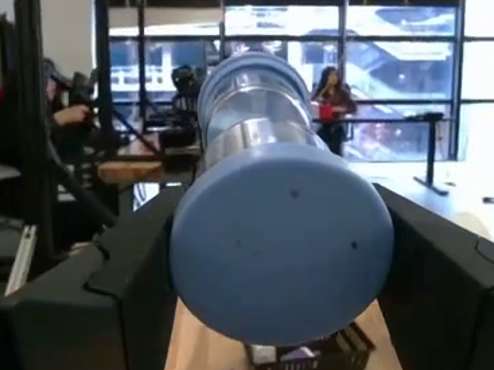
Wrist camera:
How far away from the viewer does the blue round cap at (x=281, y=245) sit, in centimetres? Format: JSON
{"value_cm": 8.3}
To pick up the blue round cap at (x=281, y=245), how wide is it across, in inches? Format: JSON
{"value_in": 1.6}
